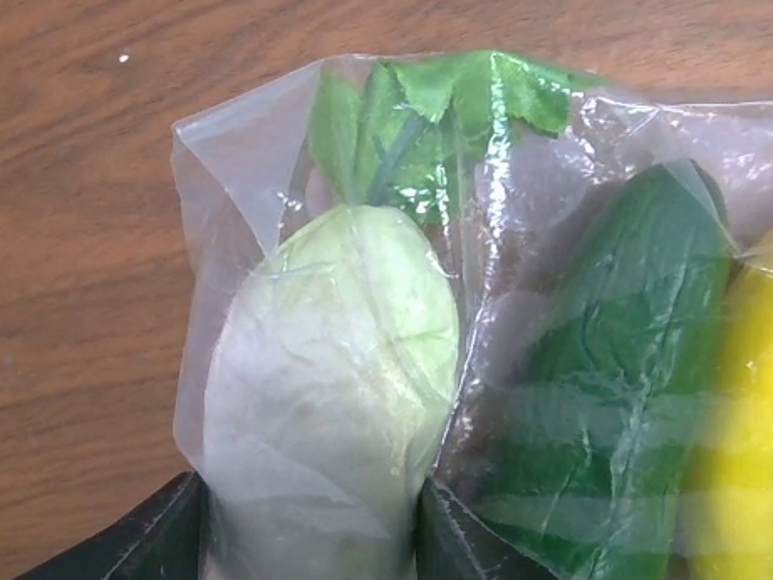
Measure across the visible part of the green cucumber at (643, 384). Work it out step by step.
Actual size ≈ 3.8 cm
Edge pixels: (531, 352), (708, 403)
Size in pixels = √((708 − 531)² + (403 − 352)²) = 184 px
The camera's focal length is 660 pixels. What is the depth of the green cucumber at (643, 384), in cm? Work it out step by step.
Distance = focal length × actual size / size in pixels = 660 × 3.8 / 184 = 13.6 cm
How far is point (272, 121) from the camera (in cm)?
15.7
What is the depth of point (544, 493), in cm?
14.5
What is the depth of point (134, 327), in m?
0.179
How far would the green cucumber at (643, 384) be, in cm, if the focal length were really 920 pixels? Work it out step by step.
Distance = focal length × actual size / size in pixels = 920 × 3.8 / 184 = 19.0 cm
